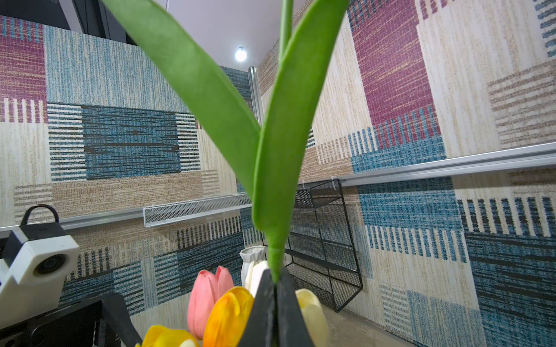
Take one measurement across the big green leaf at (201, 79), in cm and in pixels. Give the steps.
True size ≈ 1.8 cm
Endpoints: (180, 96), (219, 66)
Size in pixels = √((219 - 180)² + (96 - 66)²) = 49 px
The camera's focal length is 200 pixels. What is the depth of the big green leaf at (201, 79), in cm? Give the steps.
Distance = focal length · true size / size in pixels = 200 · 1.8 / 49 = 7.3 cm
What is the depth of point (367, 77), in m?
0.503
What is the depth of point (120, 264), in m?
0.590
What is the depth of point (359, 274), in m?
0.553
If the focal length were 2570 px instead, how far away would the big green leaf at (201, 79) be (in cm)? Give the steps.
Distance = focal length · true size / size in pixels = 2570 · 1.8 / 49 = 94.4 cm
